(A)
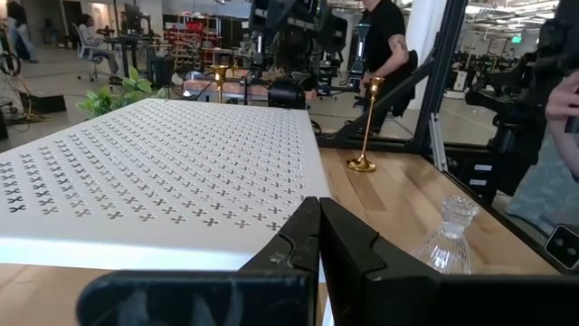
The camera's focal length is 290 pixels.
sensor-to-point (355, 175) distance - 0.586 meters.
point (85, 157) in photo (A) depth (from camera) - 0.181 meters.
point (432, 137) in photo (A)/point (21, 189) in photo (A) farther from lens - Point (432, 137) in photo (A).
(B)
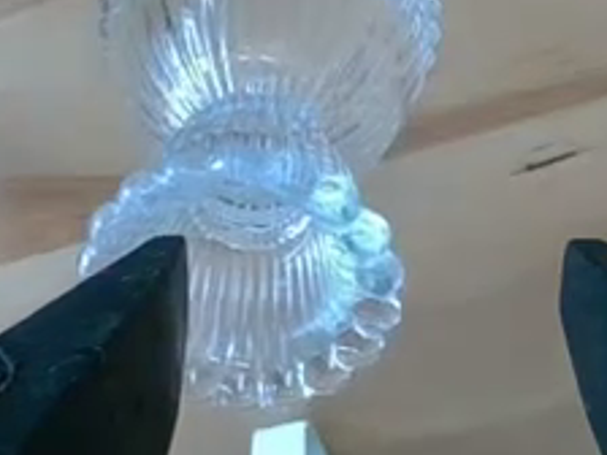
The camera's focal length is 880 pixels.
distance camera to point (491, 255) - 0.212 meters.
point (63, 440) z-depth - 0.068 meters.
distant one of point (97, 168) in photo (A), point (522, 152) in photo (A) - Point (522, 152) in photo (A).
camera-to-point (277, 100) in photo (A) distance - 0.716 meters.
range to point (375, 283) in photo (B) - 0.139 meters.
